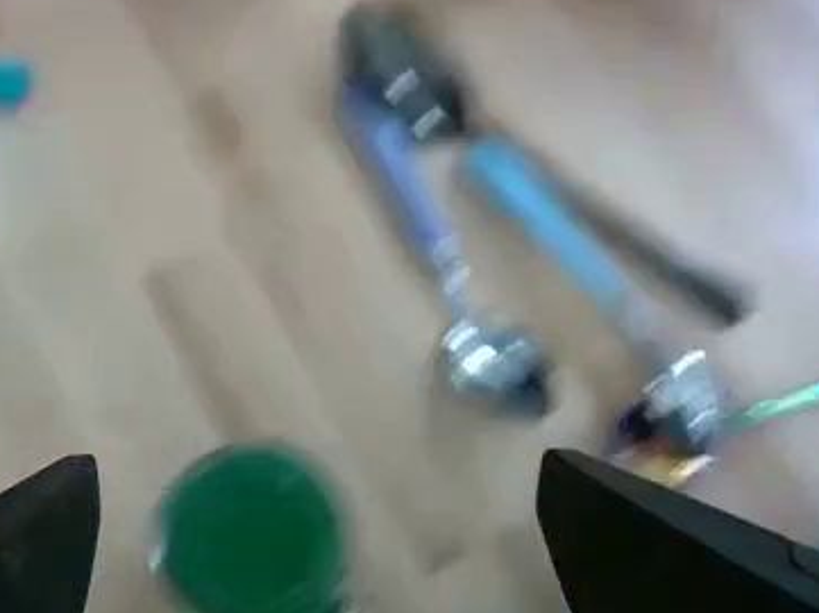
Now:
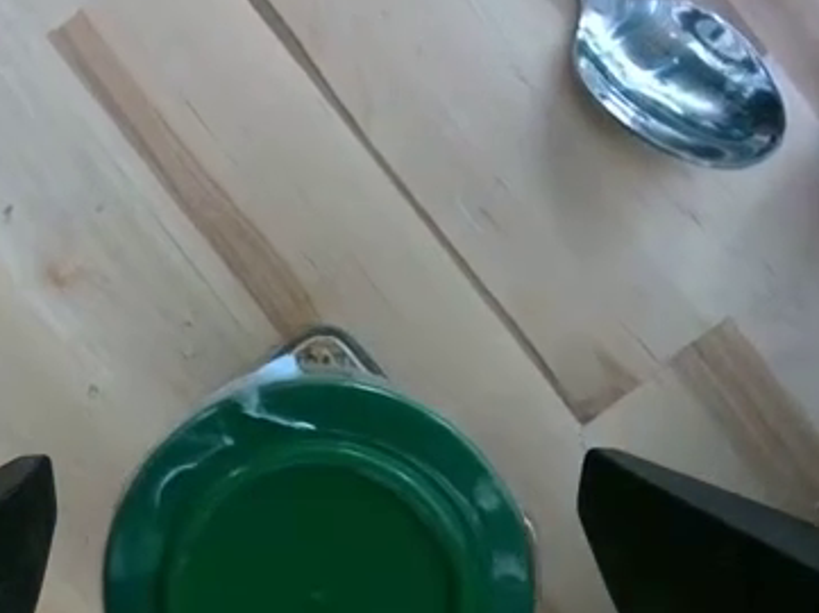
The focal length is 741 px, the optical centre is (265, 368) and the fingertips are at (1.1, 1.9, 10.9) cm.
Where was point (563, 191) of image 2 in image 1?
[432, 427]
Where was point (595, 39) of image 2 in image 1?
[455, 344]
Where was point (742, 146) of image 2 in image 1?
[528, 411]
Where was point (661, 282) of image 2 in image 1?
[485, 494]
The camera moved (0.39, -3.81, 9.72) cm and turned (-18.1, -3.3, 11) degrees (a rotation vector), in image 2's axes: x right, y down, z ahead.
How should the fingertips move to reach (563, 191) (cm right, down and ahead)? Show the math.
Match in image 1: (432, 427)
Lens distortion: small
With the camera's turn undone = (432, 427) rotated by (18.1, 3.3, -11) degrees = (469, 150)
Shift in x = 469 - 563 = -94 px
Pixels from centre = 469 - 265 = 204 px
Depth = (focal length * move right - pixels from centre * move ahead) / shift = (741 * 0.39 - 204 * 9.72) / (-94) = (288.99 - 1982.88) / (-94) = -1693.89 / (-94) = 18.0 cm
Right of the camera = (x - centre x) * depth / focal length = (563 - 265) * 18.0 / 741 = 7.2 cm
Down from the camera = (y - centre y) * depth / focal length = (191 - 368) * 18.0 / 741 = -4.3 cm
From the fingertips = (right, down, depth) - fingertips = (7.2, -4.3, 18.0) - (1.1, 1.9, 10.9) = (6.1, -6.2, 7.1) cm
Between the fingers? no
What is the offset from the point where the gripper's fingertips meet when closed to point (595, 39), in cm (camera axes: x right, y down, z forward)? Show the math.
Match in image 1: (455, 344)
Lens distortion: small
With the camera's turn undone = (455, 344) rotated by (18.1, 3.3, -11) degrees = (484, 53)
Shift in x = 484 - 595 = -111 px
Pixels from centre = 484 - 265 = 219 px
Depth = (focal length * move right - pixels from centre * move ahead) / shift = (741 * 0.39 - 219 * 9.72) / (-111) = (288.99 - 2128.68) / (-111) = -1839.69 / (-111) = 16.6 cm
Right of the camera = (x - centre x) * depth / focal length = (595 - 265) * 16.6 / 741 = 7.4 cm
Down from the camera = (y - centre y) * depth / focal length = (39 - 368) * 16.6 / 741 = -7.4 cm
From the fingertips = (right, down, depth) - fingertips = (7.4, -7.4, 16.6) - (1.1, 1.9, 10.9) = (6.3, -9.3, 5.7) cm
Between the fingers? no
